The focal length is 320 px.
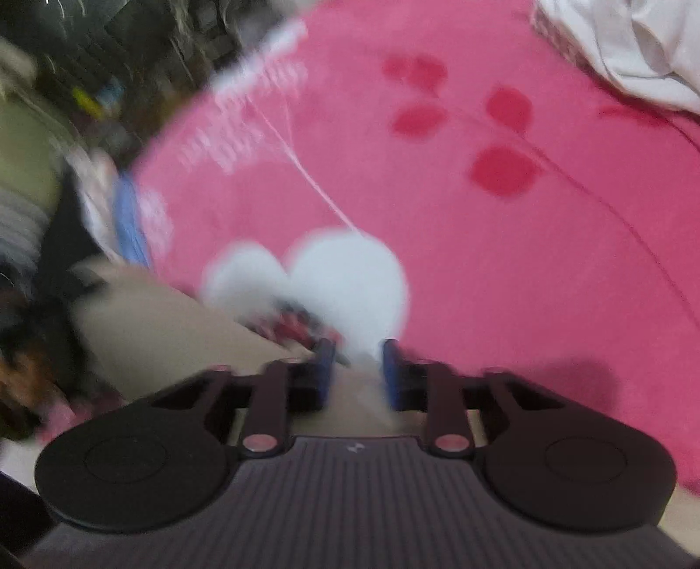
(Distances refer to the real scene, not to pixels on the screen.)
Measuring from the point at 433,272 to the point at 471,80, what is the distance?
192mm

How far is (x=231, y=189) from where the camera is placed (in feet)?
1.029

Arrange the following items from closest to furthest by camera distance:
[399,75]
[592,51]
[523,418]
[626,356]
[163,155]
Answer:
[523,418] < [626,356] < [592,51] < [399,75] < [163,155]

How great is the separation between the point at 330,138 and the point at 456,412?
10.74 inches

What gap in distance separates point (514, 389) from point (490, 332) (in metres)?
0.104

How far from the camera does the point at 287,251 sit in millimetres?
257

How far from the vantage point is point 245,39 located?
127.0cm

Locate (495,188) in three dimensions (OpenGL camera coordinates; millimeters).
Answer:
(100, 56, -210)

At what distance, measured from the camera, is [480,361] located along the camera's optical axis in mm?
173

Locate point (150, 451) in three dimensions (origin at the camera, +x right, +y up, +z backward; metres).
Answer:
(-0.040, -0.036, -0.048)

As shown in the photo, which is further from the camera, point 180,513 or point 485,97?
point 485,97

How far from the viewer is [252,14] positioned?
4.007ft

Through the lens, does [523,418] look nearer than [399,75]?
Yes

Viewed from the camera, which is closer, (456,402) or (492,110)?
(456,402)

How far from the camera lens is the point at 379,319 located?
206mm

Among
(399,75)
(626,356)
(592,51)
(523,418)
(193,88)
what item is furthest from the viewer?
(193,88)

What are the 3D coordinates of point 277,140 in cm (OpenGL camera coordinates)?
(-7.8, 13.2, -31.6)

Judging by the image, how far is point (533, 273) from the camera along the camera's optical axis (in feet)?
0.588

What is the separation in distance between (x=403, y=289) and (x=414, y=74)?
222 mm

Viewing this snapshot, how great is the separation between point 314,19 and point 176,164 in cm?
31.6

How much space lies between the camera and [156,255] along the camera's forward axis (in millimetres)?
326

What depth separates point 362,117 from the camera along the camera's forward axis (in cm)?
28.5
